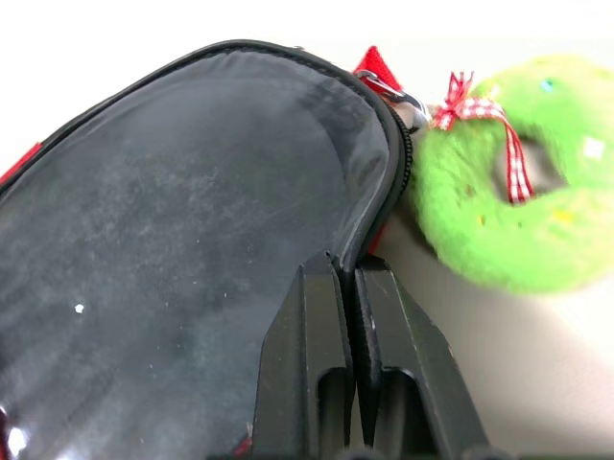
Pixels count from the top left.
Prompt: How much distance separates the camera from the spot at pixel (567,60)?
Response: approximately 127 mm

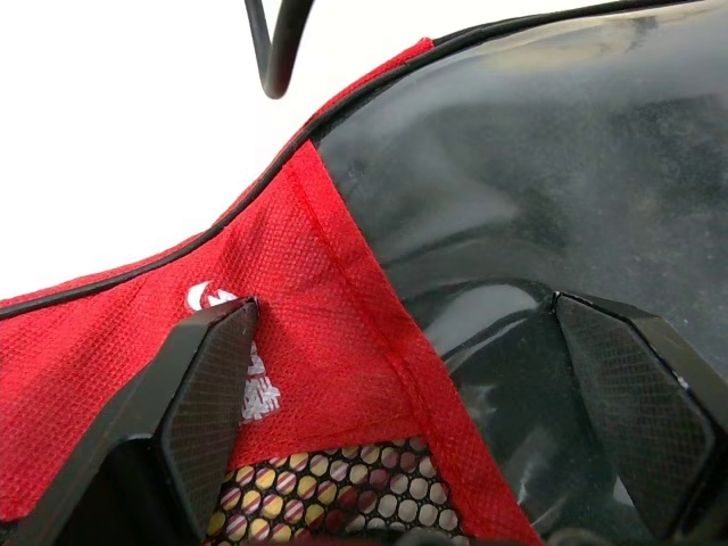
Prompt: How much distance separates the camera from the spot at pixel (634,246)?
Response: approximately 108 mm

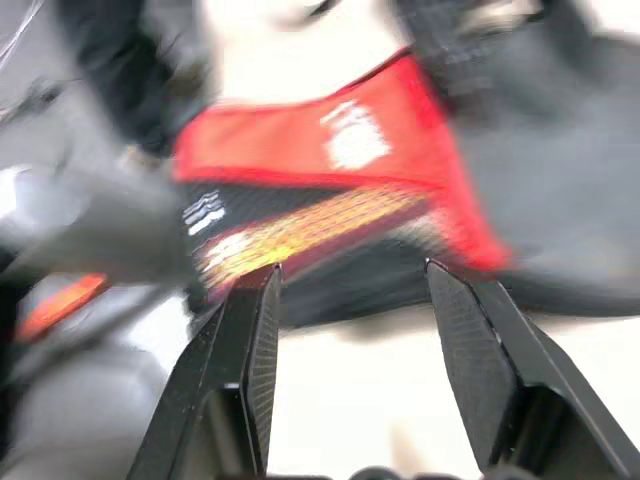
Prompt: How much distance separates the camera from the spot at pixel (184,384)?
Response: approximately 61 mm

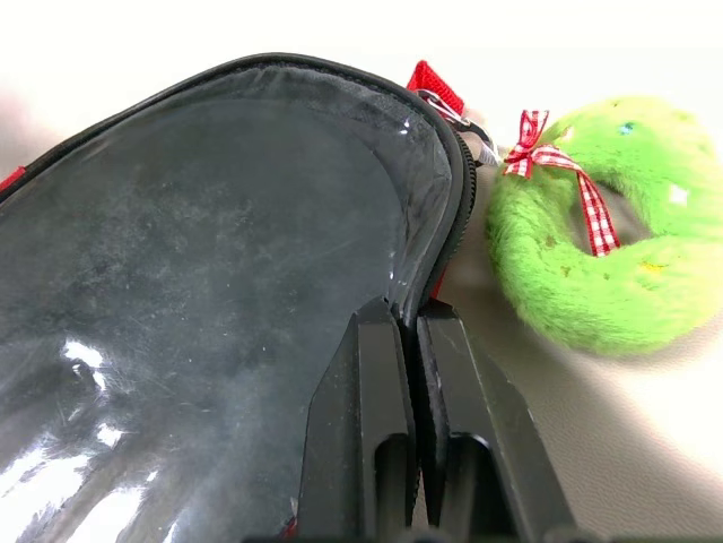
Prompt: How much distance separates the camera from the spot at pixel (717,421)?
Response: approximately 105 mm

